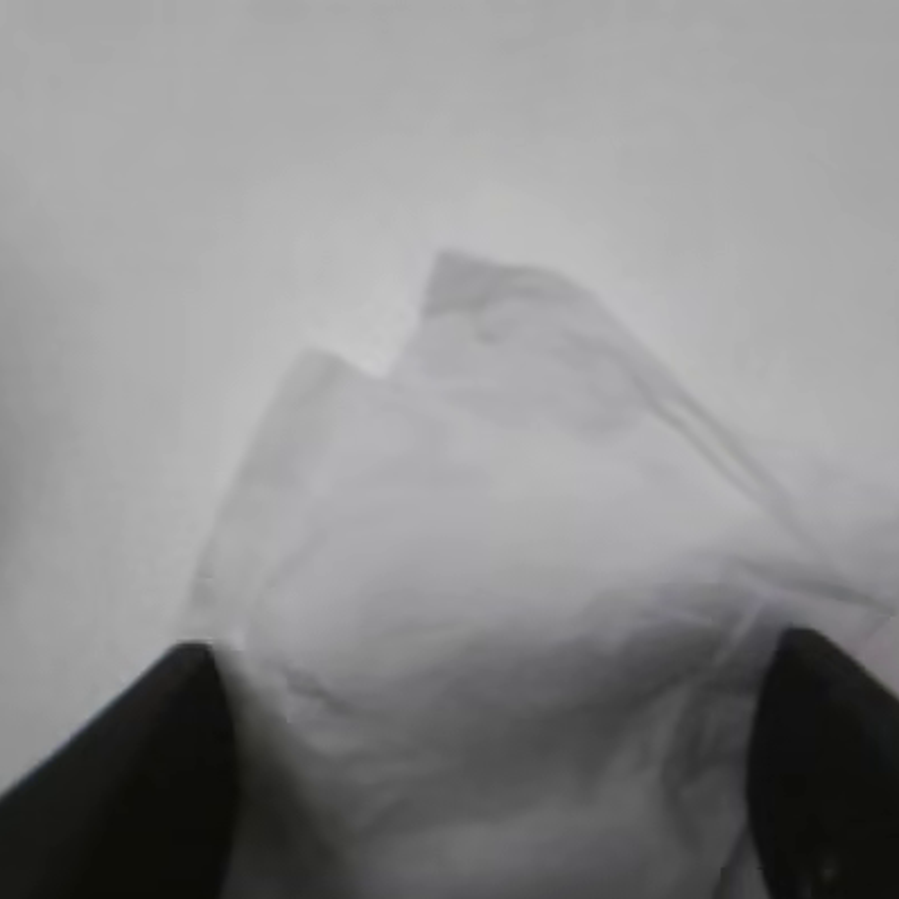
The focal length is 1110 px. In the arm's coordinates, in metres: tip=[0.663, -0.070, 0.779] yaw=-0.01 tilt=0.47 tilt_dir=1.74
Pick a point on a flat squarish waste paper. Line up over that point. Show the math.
Flat squarish waste paper: pixel (504, 656)
Going straight down, the gripper lands at: (497, 733)
Offset right in the image ≈ 0.001 m
Offset up in the image ≈ 0.009 m
Image right, in the arm's axes = (cos(yaw), sin(yaw)) = (cos(-0.01), sin(-0.01)) = (1.000, -0.010)
Image up, in the arm's axes = (-sin(yaw), cos(yaw)) = (0.010, 1.000)
Move = offset right × image right + offset up × image up = 0.001 × (1.000, -0.010) + 0.009 × (0.010, 1.000) = (0.001, 0.009) m
Target = tip + move = (0.663, -0.070) + (0.001, 0.009) = (0.664, -0.061) m
Length of the move = √(0.001² + 0.009²) = 0.009 m
Lined up before the move (within 0.02 m)? 0.009 < 0.02, so yes
